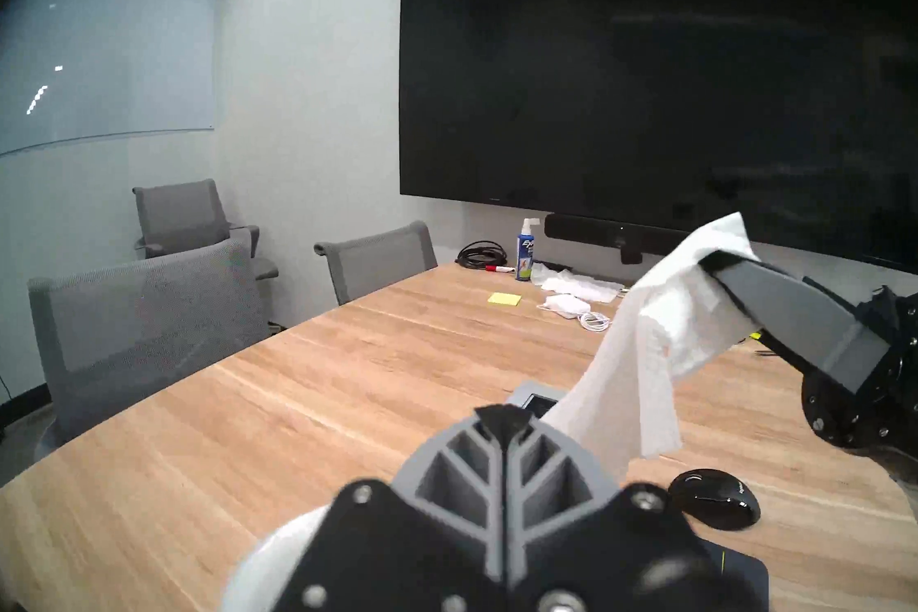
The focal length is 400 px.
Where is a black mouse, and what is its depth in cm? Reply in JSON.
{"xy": [710, 496], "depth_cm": 40.8}
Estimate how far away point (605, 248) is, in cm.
130.3
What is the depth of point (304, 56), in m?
1.57
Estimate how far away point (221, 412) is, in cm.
52.7
